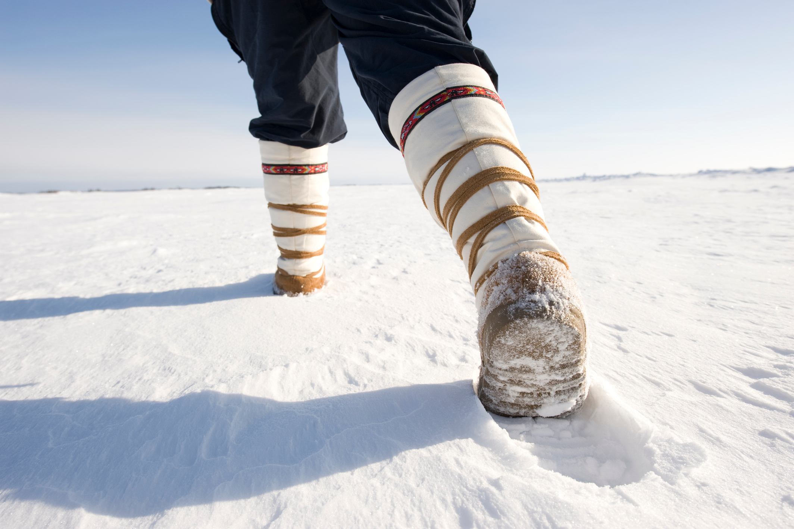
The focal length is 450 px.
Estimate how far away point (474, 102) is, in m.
0.479
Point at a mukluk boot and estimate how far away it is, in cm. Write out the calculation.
Location: (496, 240)
Edge pixels: (434, 68), (558, 414)
Apparent size = √((558 − 434)² + (414 − 68)²) = 368 px
True size ≈ 38.0 cm
Distance = focal length × true size / apparent size = 450 × 38.0 / 368 = 46.5 cm
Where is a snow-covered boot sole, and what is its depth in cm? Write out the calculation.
Location: (533, 339)
Edge pixels: (530, 253), (534, 415)
Apparent size = √((534 − 530)² + (415 − 253)²) = 162 px
True size ≈ 16.0 cm
Distance = focal length × true size / apparent size = 450 × 16.0 / 162 = 44.4 cm
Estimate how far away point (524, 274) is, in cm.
43.1
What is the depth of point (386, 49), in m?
0.508
